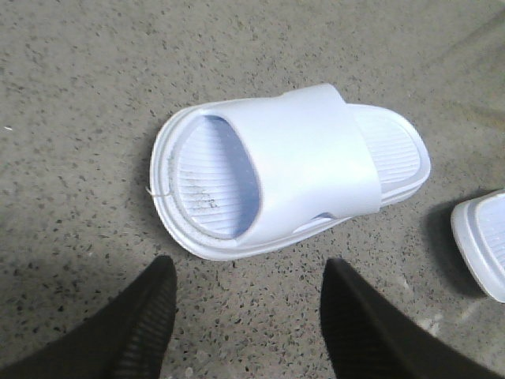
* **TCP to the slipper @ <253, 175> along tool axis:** 9.9 centimetres
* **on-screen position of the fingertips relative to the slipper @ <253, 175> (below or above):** below
